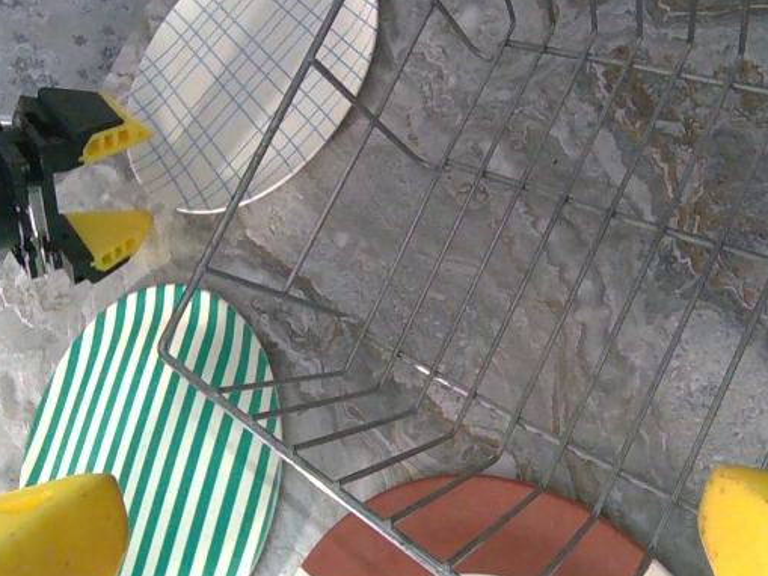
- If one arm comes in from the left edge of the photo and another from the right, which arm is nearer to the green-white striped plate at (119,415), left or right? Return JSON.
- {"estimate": "left"}
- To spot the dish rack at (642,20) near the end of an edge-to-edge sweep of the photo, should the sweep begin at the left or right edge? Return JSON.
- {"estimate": "left"}
